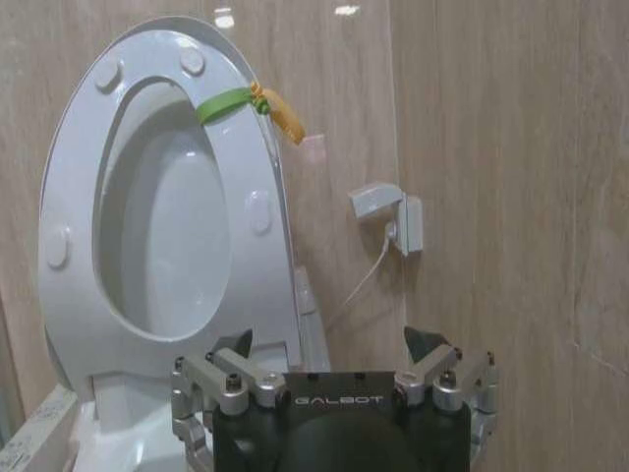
The range from the camera to the lid at (166, 236) is 0.565 m.
The range from the camera to the point at (132, 275) is 0.537 m.
The range from the camera to the point at (279, 224) is 0.454 m.
The range from the camera to the point at (559, 297) is 0.358 m.
The range from the camera to the point at (618, 306) is 0.291 m.
